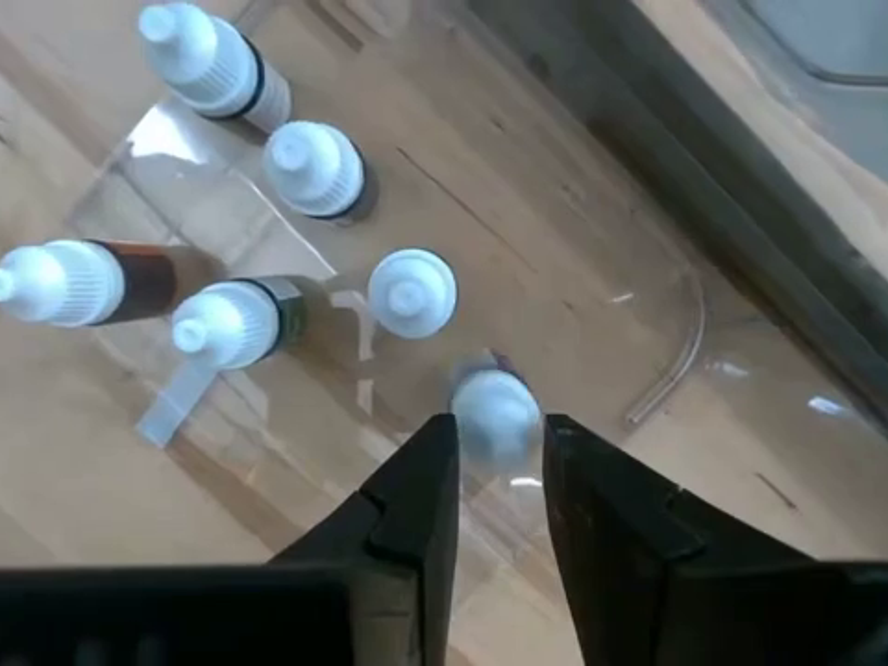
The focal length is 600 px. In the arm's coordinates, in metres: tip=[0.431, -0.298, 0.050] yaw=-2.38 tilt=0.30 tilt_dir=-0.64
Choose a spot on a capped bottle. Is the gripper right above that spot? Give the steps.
Capped bottle: at (493, 415)
Going straight down, the gripper lands at: (505, 426)
Offset right in the image ≈ -0.003 m
Offset up in the image ≈ 0.003 m
Image right, in the arm's axes = (cos(yaw), sin(yaw)) = (cos(-2.38), sin(-2.38)) = (-0.724, -0.690)
Image up, in the arm's axes = (-sin(yaw), cos(yaw)) = (0.690, -0.724)
Move = offset right * image right + offset up * image up = -0.003 * (-0.724, -0.690) + 0.003 * (0.690, -0.724) = (0.004, 0.000) m
New position = tip + move = (0.431, -0.298) + (0.004, 0.000) = (0.435, -0.298) m
Distance to move = sqrt(0.004^2 + 0.000^2) = 0.004 m
Lined up (within 0.02 m)? 0.004 < 0.02, so yes
